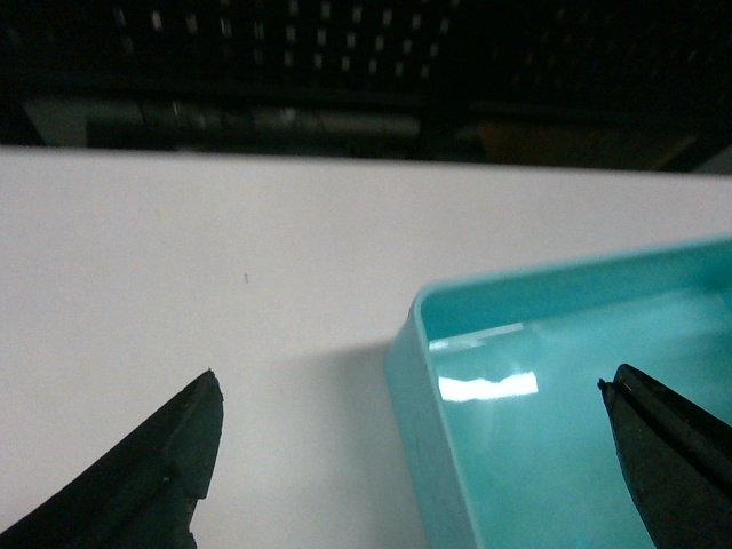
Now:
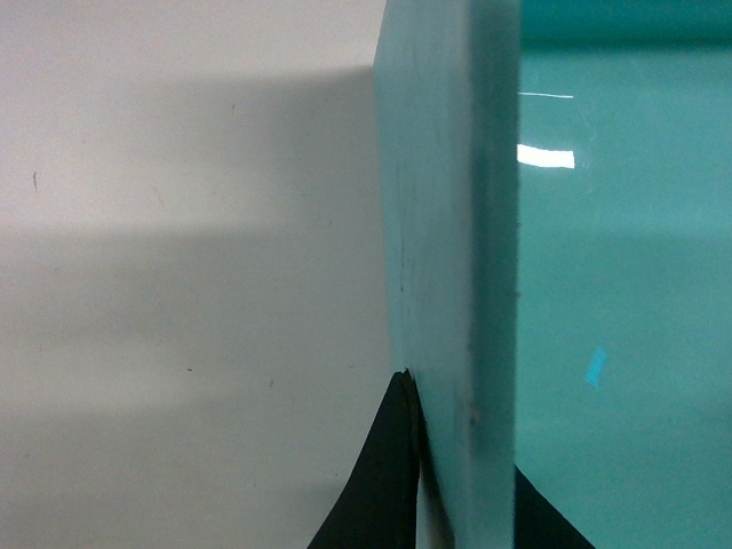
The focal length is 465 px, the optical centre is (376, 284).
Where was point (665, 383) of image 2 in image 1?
[539, 455]
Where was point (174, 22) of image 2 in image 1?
[275, 308]
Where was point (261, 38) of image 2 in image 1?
[315, 311]
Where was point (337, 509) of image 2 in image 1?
on the gripper
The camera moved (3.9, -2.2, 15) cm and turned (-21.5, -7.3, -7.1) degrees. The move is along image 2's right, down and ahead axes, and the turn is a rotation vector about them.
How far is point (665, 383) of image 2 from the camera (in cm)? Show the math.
Same point in image 1: (539, 455)
Lens distortion: small
Without the rotation = (539, 455) rotated by (21.5, 7.3, 7.1) degrees = (583, 299)
Disparity in y = 299 - 383 = -84 px
Pixels from centre = 299 - 284 = 15 px
Depth = (focal length × move down - pixels from centre × move ahead) / disparity = (465 × (-2.2) - 15 × 15) / (-84) = (-1023 - 225) / (-84) = -1248 / (-84) = 14.9 cm
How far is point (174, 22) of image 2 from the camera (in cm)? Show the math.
Same point in image 1: (275, 308)
Lens distortion: small
Without the rotation = (275, 308) rotated by (21.5, 7.3, 7.1) degrees = (341, 120)
Disparity in x = 341 - 174 = 167 px
Pixels from centre = 341 - 376 = -35 px
Depth = (focal length × move right - pixels from centre × move ahead) / disparity = (465 × 3.9 - (-35) × 15) / 167 = (1813.5 - (-525)) / 167 = 2338.5 / 167 = 14.0 cm
